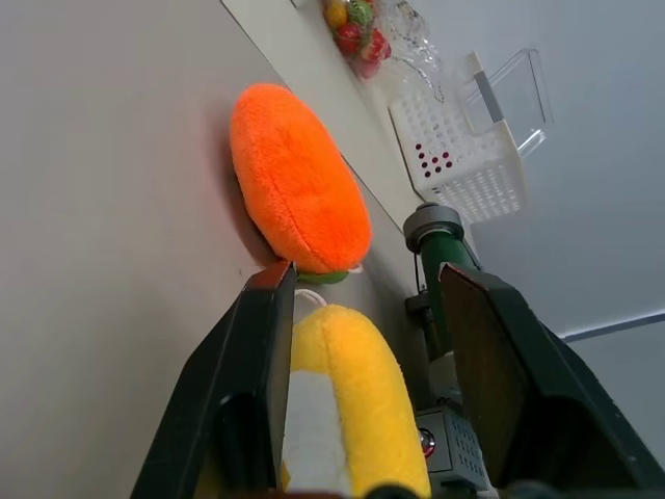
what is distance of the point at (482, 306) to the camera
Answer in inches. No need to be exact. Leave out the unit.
3

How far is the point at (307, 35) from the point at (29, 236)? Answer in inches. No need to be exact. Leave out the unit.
13

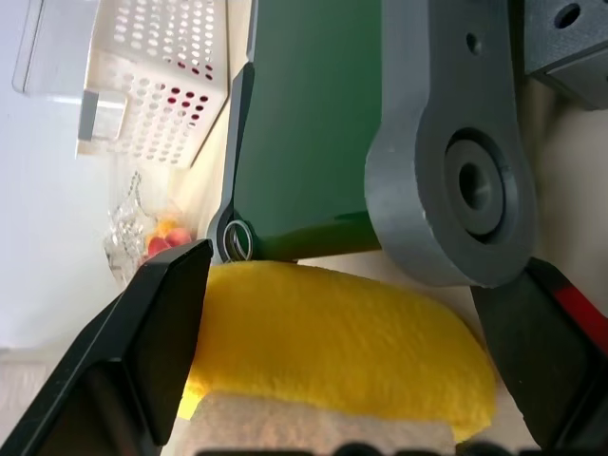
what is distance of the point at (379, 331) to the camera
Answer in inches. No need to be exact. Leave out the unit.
4

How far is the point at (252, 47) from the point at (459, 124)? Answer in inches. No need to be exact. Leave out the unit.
5

